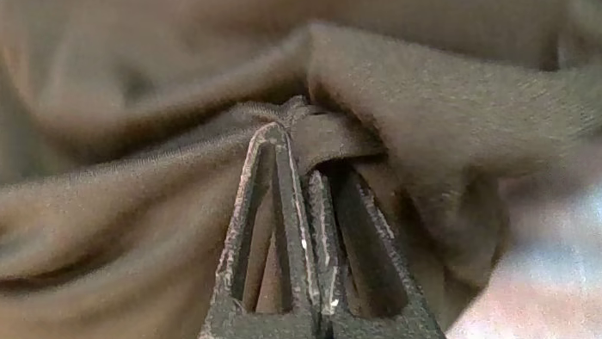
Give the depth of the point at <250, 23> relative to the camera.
15.6 cm
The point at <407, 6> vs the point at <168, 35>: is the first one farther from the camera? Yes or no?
no
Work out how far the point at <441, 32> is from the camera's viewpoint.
14.1 cm
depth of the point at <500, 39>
13.4 cm
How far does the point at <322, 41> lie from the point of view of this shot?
14.3 cm
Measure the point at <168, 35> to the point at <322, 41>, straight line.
5.2 cm
